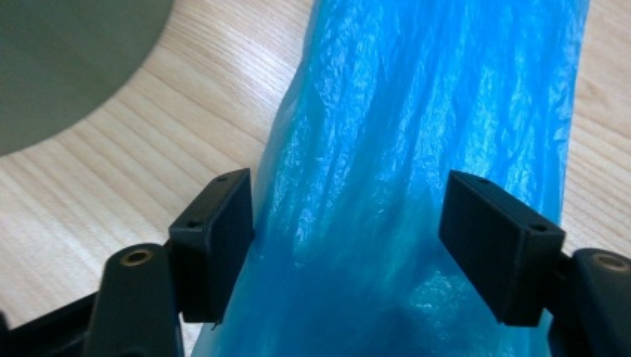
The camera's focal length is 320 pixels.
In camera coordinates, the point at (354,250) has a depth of one hundred eight millimetres.
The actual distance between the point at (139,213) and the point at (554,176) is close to one hundred fifty-two millimetres.
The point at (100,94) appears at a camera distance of one hundred twenty-four millimetres.
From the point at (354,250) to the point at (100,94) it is one hundred twelve millimetres.
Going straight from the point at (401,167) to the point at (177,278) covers seventy-nine millimetres.
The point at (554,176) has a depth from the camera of one hundred eighteen millimetres.
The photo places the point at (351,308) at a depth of one hundred five millimetres.
